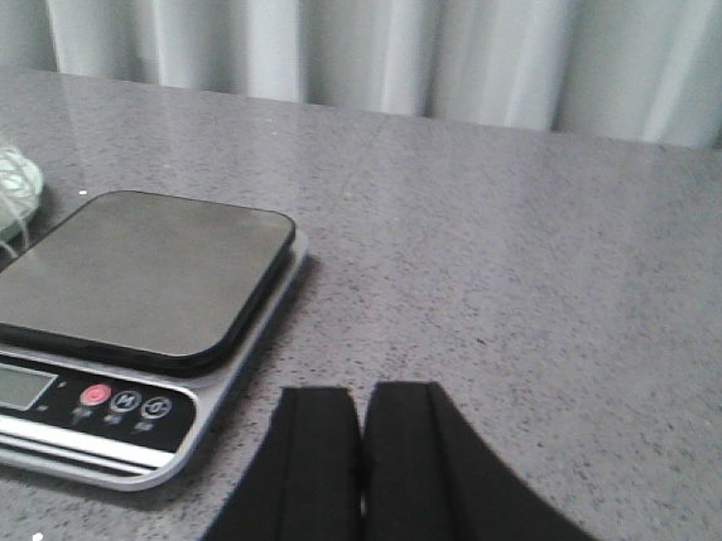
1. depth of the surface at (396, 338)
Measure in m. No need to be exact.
Roughly 0.35 m.
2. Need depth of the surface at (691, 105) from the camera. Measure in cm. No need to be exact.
Roughly 61 cm.
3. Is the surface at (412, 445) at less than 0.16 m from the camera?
Yep.
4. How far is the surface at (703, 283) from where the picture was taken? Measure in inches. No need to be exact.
Roughly 16 in.
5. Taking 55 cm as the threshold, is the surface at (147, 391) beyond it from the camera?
Nope.
